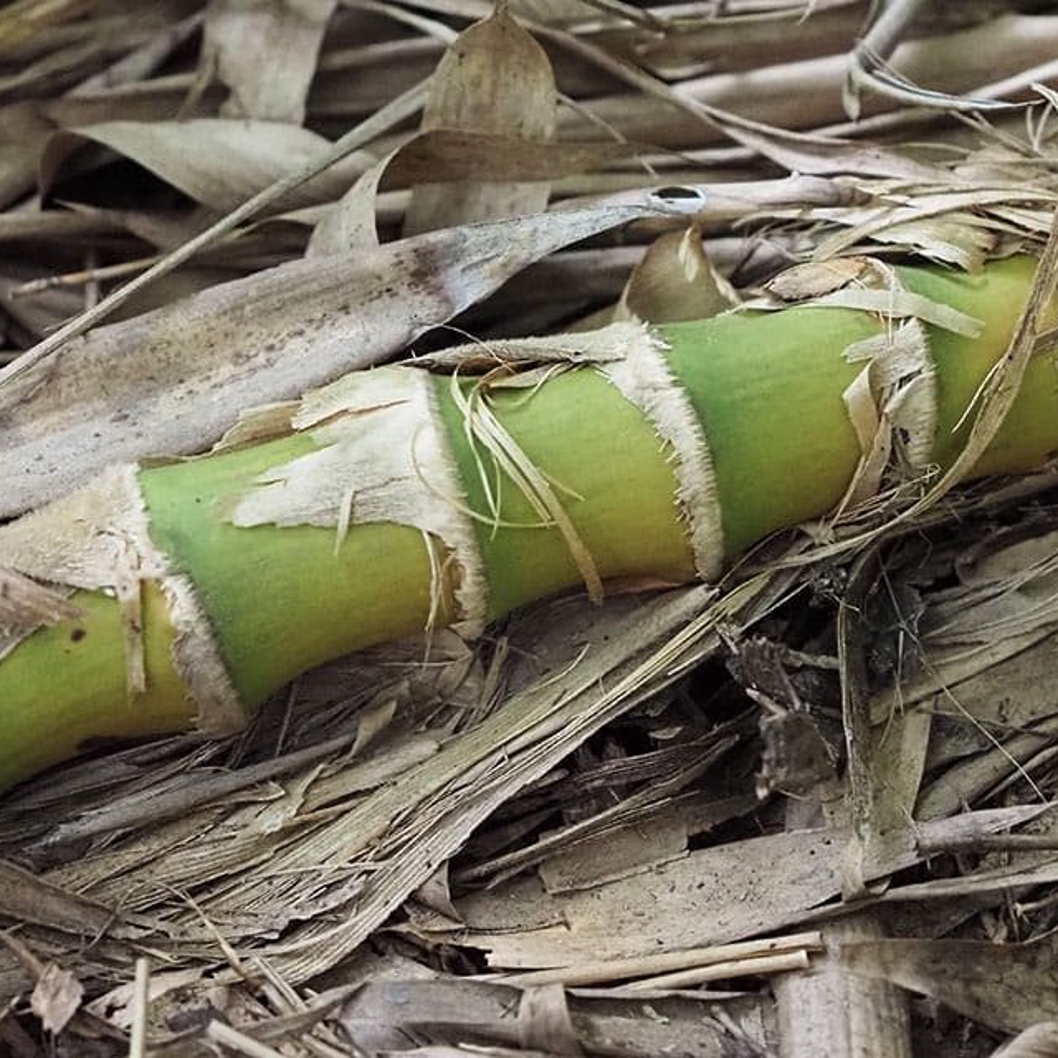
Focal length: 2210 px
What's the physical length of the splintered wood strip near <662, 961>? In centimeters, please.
5 centimeters

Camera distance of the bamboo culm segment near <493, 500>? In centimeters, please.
33 centimeters

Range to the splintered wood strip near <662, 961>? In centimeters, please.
33 centimeters

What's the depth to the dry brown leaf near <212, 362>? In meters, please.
0.35 meters

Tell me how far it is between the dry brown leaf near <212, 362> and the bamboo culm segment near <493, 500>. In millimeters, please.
56 millimeters

